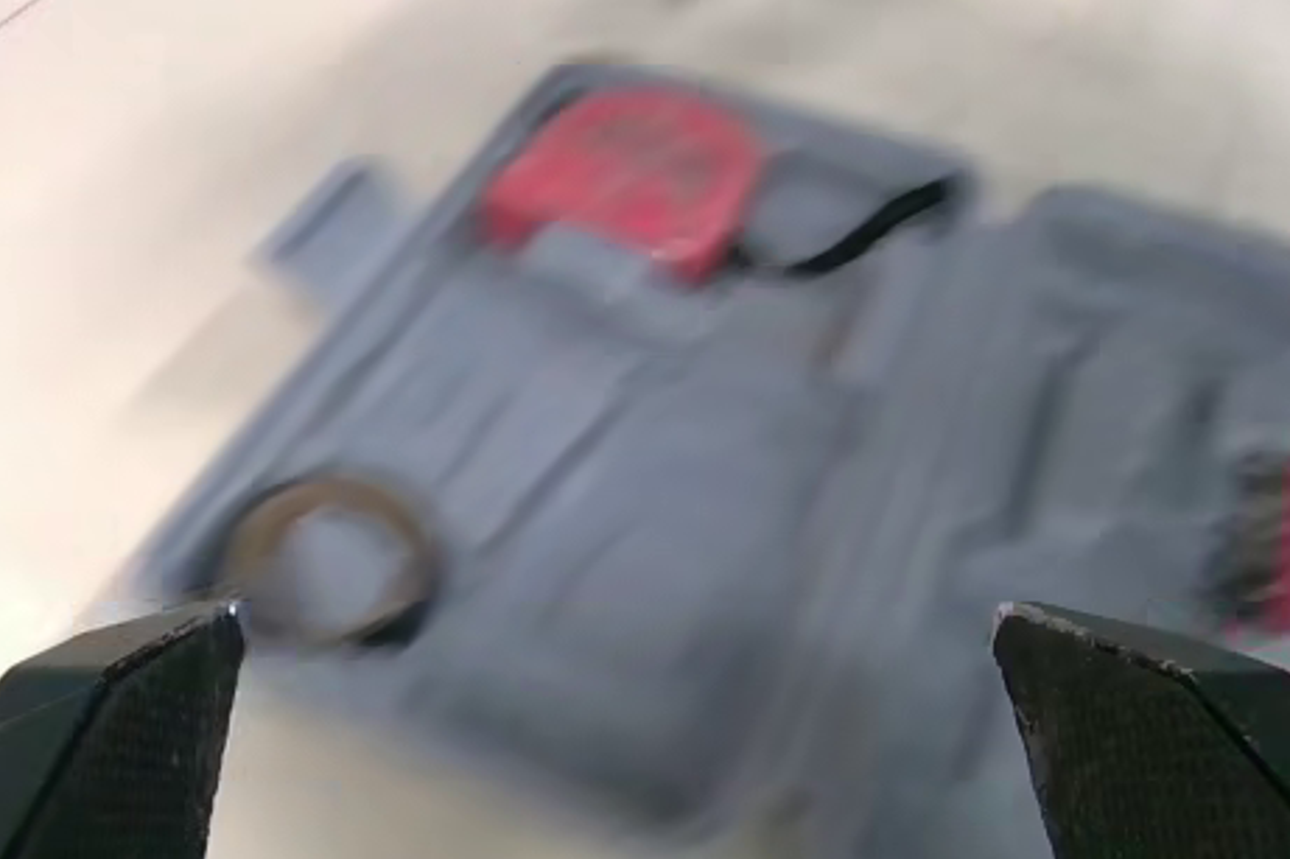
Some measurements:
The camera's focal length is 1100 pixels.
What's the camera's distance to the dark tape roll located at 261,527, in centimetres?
22.1
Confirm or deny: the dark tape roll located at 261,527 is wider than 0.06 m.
nope
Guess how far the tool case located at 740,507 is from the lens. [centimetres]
22.4
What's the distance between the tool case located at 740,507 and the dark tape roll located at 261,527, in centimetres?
9.7
